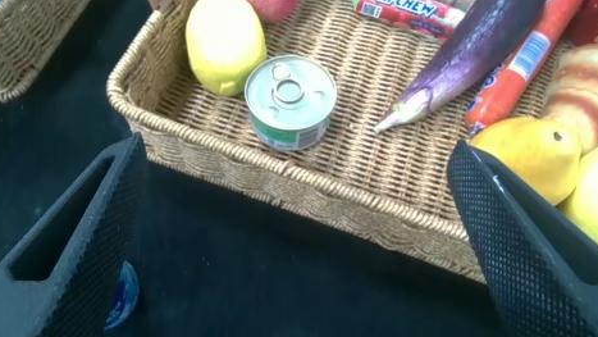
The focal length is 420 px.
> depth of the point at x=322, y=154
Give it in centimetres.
32.8 centimetres.
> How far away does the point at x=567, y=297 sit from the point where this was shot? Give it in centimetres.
8.0 centimetres.
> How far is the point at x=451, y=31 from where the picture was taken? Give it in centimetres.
36.9 centimetres.
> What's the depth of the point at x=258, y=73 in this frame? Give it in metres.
0.310 metres.
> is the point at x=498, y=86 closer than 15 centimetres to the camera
No.
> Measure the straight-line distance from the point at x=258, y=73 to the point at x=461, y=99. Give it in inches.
6.9 inches.
